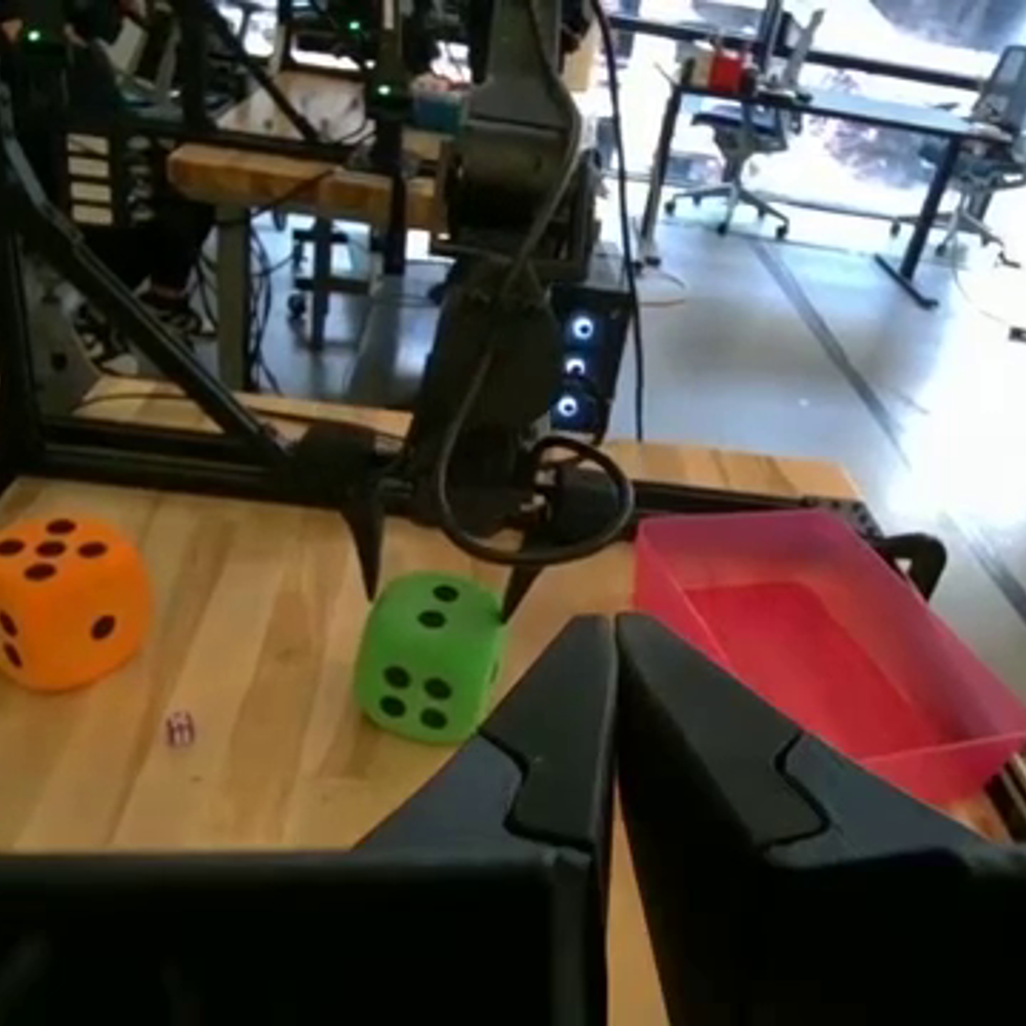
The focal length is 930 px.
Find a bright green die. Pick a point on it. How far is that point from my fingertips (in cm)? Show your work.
Where the fingertips would meet: pixel (630, 664), depth ≈ 10.9 cm
Bright green die: pixel (428, 651), depth ≈ 54.3 cm
Forward = object depth - fingertip depth = 54.3 - 10.9 = 43.4 cm
Right of the fingertips ≈ -7.5 cm
Down from the fingertips ≈ 6.6 cm
Total distance = √(forward² + right² + down²) = √(43.4² + (-7.5)² + 6.6²) = 44.5 cm
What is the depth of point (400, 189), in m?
1.621
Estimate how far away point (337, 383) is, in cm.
274.4
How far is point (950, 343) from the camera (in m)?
3.975
